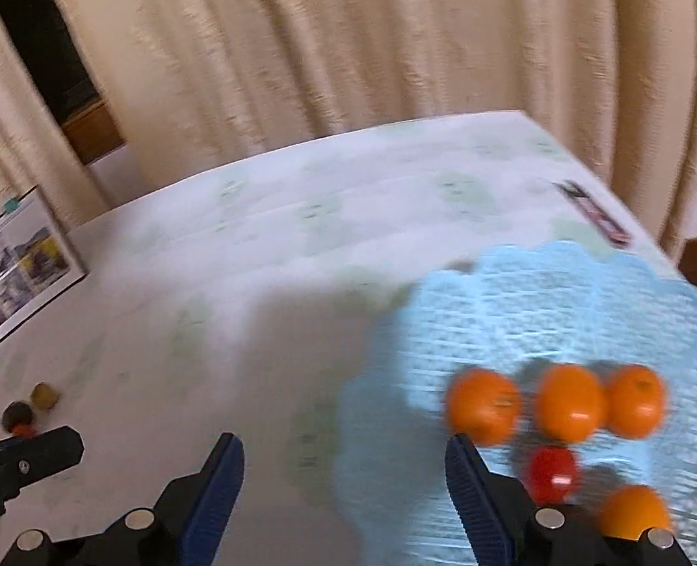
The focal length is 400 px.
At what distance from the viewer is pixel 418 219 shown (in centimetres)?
33.8

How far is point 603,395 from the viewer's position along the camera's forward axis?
0.159 m

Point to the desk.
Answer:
(279, 330)

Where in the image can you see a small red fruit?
[552,472]

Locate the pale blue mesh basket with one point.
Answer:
(690,318)

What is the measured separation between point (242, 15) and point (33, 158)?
0.479 m

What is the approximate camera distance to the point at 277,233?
1.225ft

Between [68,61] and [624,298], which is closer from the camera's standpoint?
[624,298]

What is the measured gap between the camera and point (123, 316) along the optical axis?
0.352 m

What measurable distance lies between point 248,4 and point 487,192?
53.4cm

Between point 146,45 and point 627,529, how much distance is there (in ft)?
2.681

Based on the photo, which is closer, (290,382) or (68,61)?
(290,382)

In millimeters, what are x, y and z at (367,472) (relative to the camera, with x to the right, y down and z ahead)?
(10, 98, 192)

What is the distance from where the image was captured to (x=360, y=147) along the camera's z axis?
459 millimetres

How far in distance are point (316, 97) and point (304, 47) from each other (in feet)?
0.289

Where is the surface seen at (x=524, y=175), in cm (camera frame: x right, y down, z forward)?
(17.0, -11.0, 35.6)

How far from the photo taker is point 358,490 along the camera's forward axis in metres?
0.186

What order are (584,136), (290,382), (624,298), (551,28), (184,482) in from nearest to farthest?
(184,482) → (624,298) → (290,382) → (551,28) → (584,136)

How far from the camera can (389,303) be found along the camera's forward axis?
0.276 m

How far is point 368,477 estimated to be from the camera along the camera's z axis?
190 mm
